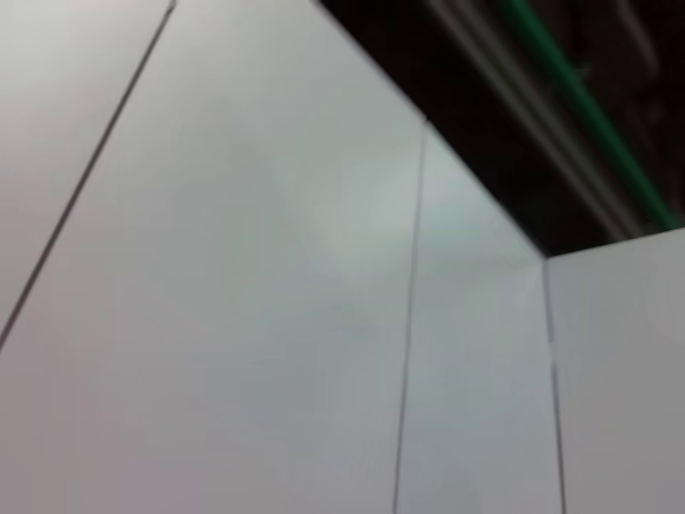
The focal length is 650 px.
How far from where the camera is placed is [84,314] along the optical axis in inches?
16.49

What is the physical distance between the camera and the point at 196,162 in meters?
0.533

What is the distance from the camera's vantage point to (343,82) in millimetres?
749

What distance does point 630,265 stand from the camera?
1026 mm

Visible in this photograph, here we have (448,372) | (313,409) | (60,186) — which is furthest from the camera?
(448,372)

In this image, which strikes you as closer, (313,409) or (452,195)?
(313,409)

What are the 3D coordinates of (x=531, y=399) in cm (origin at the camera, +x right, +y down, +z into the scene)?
(27.1, 19.4, 90.7)

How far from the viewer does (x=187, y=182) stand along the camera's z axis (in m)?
0.520

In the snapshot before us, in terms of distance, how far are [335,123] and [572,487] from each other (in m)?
0.576

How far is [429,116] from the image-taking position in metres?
2.201

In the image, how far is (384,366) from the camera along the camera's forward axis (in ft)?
2.168

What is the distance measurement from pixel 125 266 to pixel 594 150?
2.040 metres

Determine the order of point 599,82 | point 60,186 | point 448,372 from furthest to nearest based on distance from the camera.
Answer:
1. point 599,82
2. point 448,372
3. point 60,186

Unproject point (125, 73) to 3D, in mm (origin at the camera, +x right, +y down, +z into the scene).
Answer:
(-159, -142, 500)

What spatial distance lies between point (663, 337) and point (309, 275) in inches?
23.20

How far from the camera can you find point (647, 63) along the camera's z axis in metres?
2.217

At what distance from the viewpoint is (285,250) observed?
0.590 metres

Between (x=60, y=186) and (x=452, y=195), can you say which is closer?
(x=60, y=186)

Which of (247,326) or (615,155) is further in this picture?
(615,155)

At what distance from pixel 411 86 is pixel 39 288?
6.049 ft

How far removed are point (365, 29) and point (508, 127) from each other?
22.83 inches

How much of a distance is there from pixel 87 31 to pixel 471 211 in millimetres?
600

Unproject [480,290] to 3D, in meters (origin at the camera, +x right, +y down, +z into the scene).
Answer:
(0.197, 0.042, 0.888)
